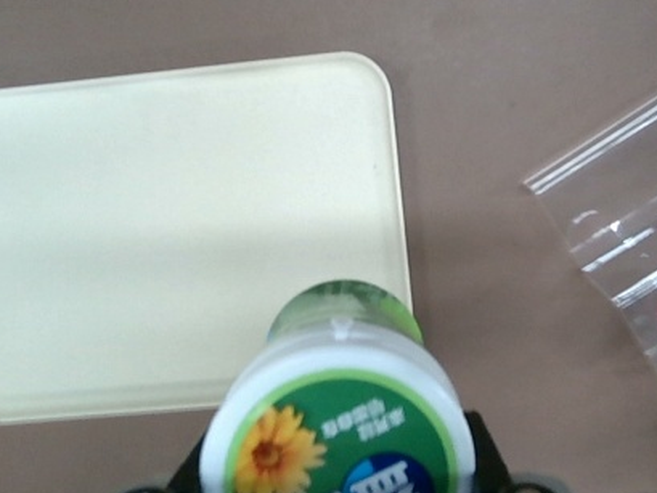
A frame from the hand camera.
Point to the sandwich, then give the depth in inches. I can't spot any sandwich.
